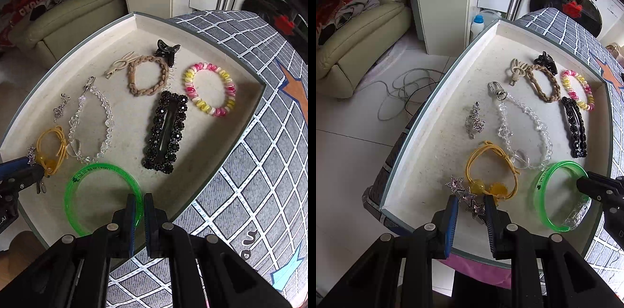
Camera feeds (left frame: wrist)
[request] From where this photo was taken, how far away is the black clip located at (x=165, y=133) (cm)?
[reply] 13.2
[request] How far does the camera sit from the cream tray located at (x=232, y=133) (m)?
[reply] 0.132
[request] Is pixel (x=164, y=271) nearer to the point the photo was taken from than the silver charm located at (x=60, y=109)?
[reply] yes
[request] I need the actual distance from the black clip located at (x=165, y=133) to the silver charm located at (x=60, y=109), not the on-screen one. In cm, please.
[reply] 13.0
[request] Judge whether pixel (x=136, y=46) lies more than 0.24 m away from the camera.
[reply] no
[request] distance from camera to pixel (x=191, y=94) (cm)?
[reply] 14.3
